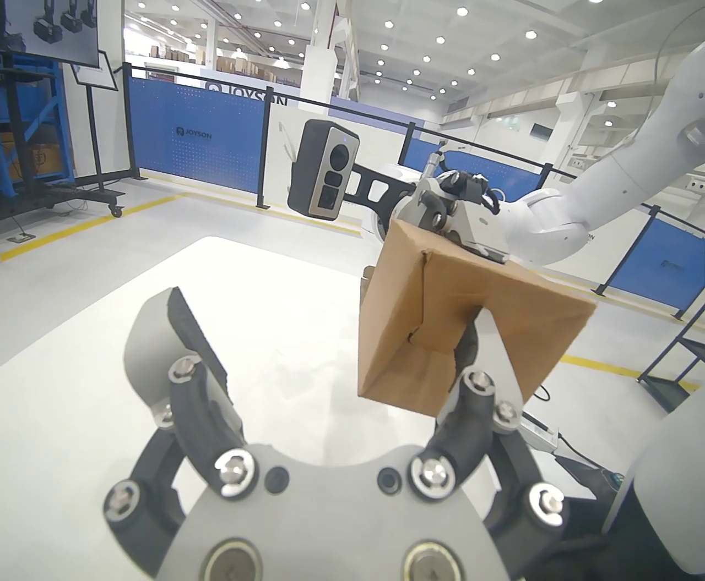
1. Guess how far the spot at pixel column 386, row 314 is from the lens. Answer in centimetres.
12 centimetres
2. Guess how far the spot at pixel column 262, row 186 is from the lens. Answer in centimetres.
292 centimetres
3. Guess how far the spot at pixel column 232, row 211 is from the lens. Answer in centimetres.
276 centimetres
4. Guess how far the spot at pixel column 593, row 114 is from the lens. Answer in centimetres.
372 centimetres
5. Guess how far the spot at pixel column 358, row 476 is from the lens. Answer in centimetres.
6 centimetres
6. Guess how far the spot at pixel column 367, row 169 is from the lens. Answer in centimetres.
24 centimetres
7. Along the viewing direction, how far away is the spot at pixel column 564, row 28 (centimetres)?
321 centimetres
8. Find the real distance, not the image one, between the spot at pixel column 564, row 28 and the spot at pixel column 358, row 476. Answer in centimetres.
591 centimetres
